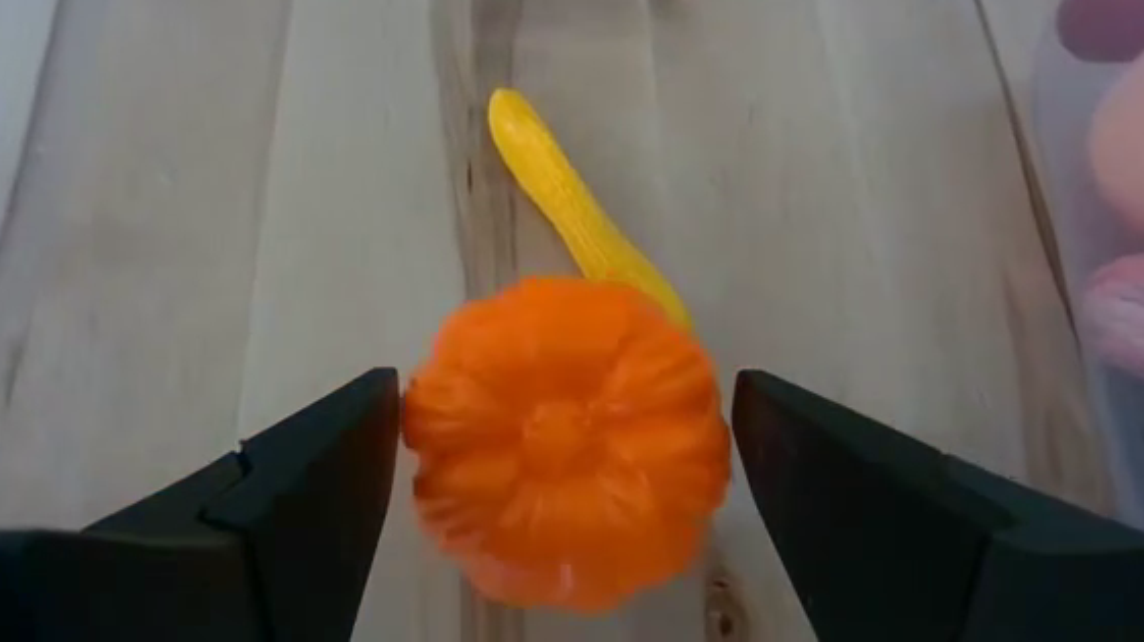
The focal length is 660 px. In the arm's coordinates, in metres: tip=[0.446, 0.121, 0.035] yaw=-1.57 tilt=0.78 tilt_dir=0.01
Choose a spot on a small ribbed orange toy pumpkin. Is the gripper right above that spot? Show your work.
Small ribbed orange toy pumpkin: at (563, 443)
Where the gripper would land: (570, 396)
Offset right in the picture: about -0.002 m
Offset up in the picture: about -0.009 m
Picture right, in the arm's axes = (cos(yaw), sin(yaw)) = (cos(-1.57), sin(-1.57)) = (0.001, -1.000)
Picture up, in the arm's axes = (-sin(yaw), cos(yaw)) = (1.000, 0.001)
Move = offset right * picture right + offset up * picture up = -0.002 * (0.001, -1.000) + (-0.009) * (1.000, 0.001) = (-0.009, 0.002) m
Goal = tip + move = (0.446, 0.121) + (-0.009, 0.002) = (0.437, 0.123) m
Distance to move = sqrt((-0.009)^2 + 0.002^2) = 0.009 m
Lined up (within 0.02 m)? 0.009 < 0.02, so yes
